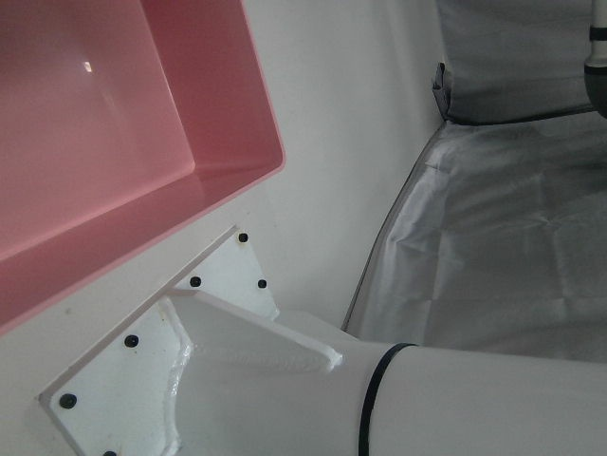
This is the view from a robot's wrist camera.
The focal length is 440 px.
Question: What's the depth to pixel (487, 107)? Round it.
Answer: about 123 centimetres

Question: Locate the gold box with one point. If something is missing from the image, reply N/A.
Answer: N/A

